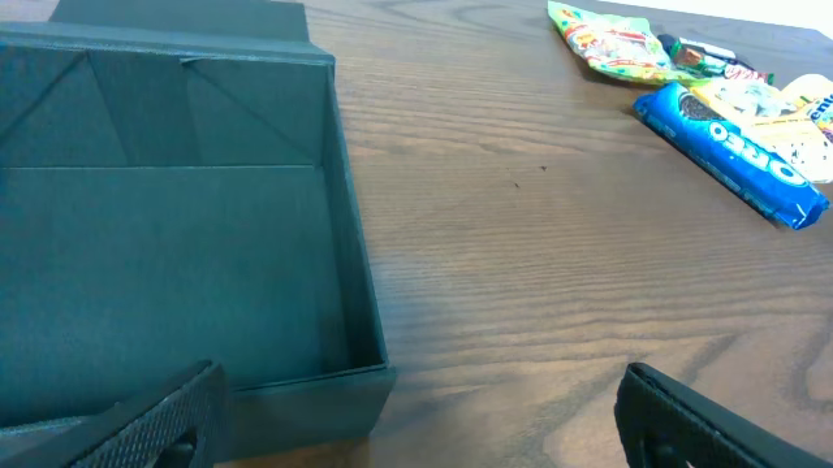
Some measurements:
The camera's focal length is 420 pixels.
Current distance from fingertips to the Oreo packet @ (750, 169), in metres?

Right now, the Oreo packet @ (750, 169) is 0.407 metres from the gripper tips.

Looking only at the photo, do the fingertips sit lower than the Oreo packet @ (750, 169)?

Yes.

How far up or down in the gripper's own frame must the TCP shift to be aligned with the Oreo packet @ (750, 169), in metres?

The TCP, moving up or down in the gripper frame to center on the Oreo packet @ (750, 169), needs to go 0.038 metres down.

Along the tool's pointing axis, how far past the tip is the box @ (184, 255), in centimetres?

The fingertips would draw even with the box @ (184, 255) after a forward move of 13.2 centimetres.

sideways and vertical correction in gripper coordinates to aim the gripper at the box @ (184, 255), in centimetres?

The alignment correction needed for the box @ (184, 255) in the end effector's frame is 12.9 centimetres to the left and 4.0 centimetres down.

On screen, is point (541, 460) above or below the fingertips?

In the picture, point (541, 460) is below the fingertips.

